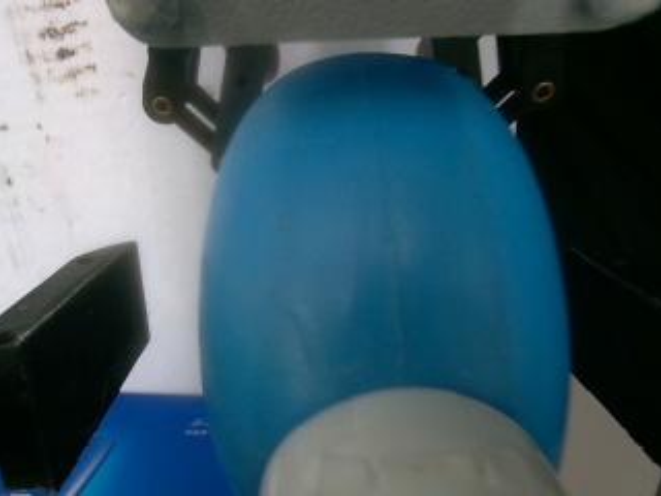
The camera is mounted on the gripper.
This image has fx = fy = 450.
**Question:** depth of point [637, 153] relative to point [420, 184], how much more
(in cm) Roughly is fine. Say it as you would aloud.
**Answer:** Twenty-five centimetres

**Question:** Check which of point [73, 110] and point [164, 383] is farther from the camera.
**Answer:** Point [164, 383]

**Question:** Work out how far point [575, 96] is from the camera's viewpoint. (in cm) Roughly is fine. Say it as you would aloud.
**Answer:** Thirty-two centimetres

